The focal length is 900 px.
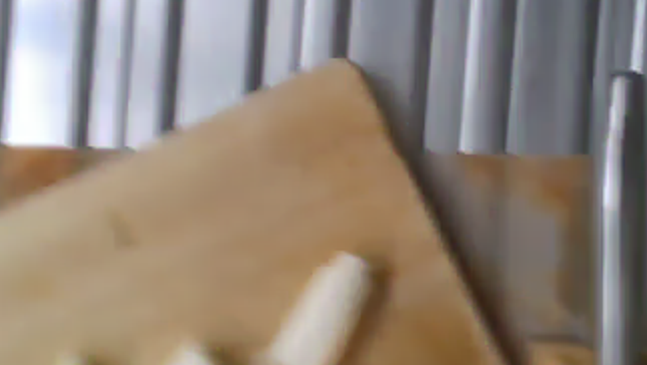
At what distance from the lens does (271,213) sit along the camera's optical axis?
414 millimetres

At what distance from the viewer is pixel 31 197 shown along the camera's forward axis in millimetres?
438

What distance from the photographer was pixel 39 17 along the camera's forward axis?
0.442 metres

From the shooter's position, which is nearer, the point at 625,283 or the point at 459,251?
the point at 625,283

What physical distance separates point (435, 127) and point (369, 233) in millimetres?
63

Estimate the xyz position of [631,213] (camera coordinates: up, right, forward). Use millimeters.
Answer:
(-14, 139, 399)

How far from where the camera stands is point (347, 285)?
0.405m

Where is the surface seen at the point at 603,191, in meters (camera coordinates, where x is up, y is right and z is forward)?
(-0.004, 0.128, 0.404)

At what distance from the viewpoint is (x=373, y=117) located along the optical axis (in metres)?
0.412

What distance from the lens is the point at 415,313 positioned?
410 mm

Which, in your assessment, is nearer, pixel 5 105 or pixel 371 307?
pixel 371 307

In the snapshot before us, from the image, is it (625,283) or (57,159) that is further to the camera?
(57,159)

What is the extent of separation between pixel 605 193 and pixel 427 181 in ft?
0.271

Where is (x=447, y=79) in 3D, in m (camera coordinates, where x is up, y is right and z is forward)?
(0.050, 0.060, 0.431)

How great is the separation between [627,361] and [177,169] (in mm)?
220

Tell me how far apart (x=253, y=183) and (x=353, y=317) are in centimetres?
7.6

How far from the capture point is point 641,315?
1.321 feet

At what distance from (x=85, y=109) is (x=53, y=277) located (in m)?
0.081

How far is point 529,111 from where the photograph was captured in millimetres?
429

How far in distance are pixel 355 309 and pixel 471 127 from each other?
0.103 m

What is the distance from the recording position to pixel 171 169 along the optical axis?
417mm
